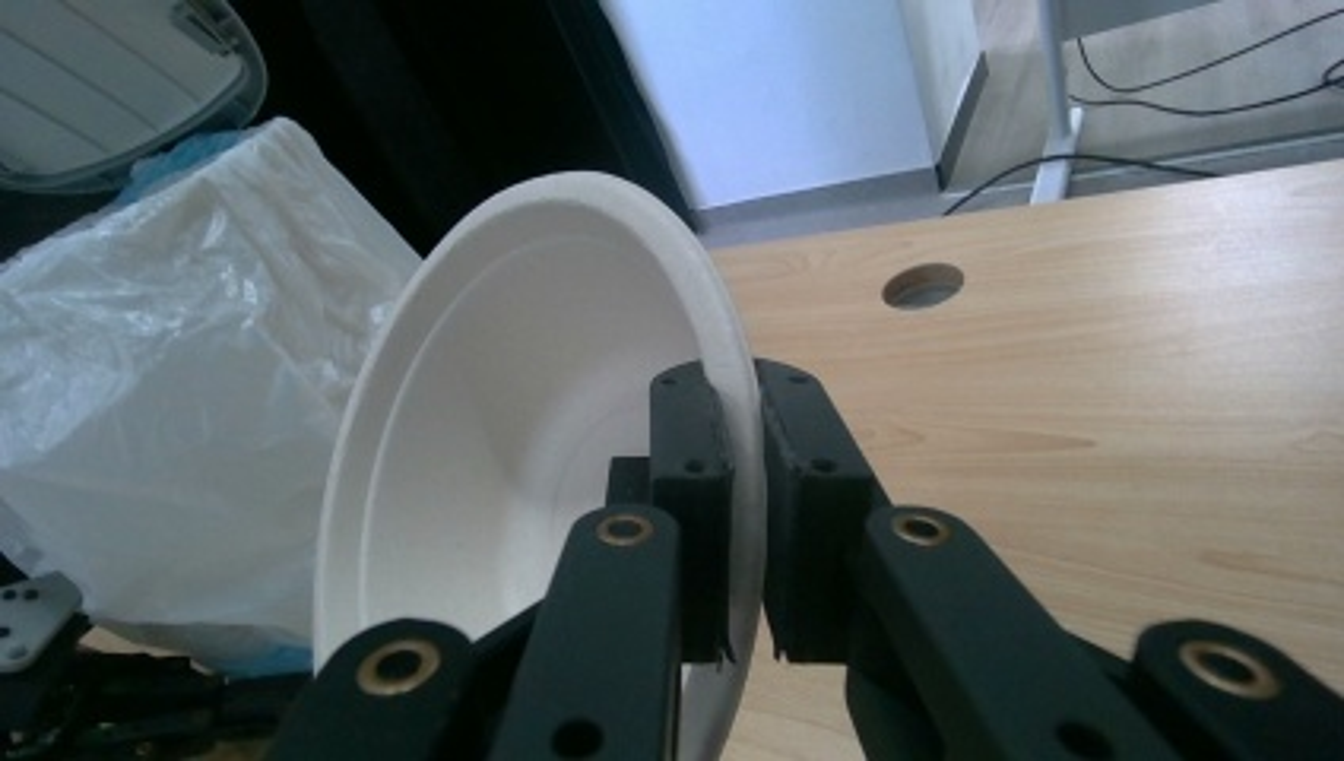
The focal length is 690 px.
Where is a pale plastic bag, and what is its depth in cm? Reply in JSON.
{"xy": [194, 312], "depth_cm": 25.0}
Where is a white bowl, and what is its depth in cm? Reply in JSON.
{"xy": [565, 296], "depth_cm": 18.6}
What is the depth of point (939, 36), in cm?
177.2
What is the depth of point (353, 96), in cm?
141.9
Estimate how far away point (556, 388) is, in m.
0.196
